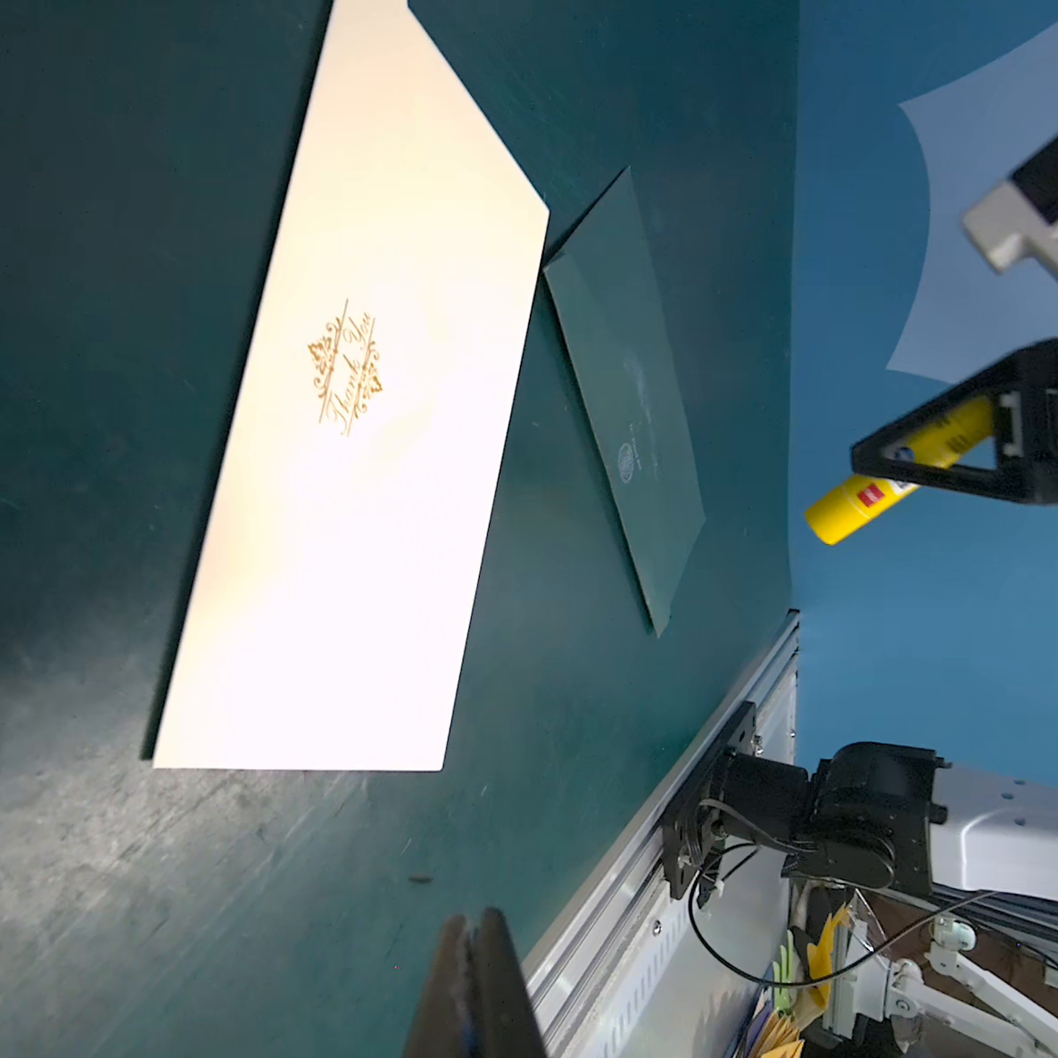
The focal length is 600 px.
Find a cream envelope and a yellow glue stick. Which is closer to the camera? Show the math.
Cream envelope: pixel (315, 678), depth ≈ 17.7 cm
Yellow glue stick: pixel (945, 440), depth ≈ 30.5 cm
Depths: 17.7 < 30.5
Closer: cream envelope
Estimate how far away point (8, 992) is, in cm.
12.6
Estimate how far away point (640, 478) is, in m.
0.337
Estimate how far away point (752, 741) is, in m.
0.536
